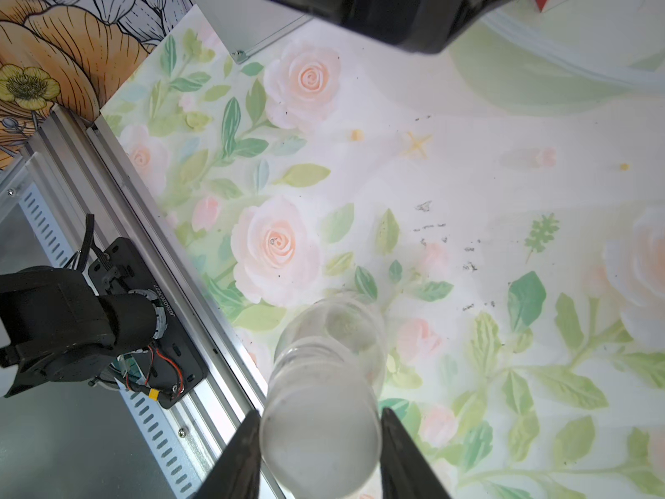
what is distance of pixel (215, 28) to the camera
In centimetres, please. Just the number. 28.8
For pixel (410, 21) and pixel (642, 333), which is farther from the camera? pixel (642, 333)
Tell me if pixel (151, 426) is farther away than the white bottle cap at (318, 445). (yes/no) Yes.
For this image, determine the depth of pixel (63, 282). In centimetres, please. Just the number. 22.6
Range to pixel (272, 459) in centimetres? Just the number. 8.4
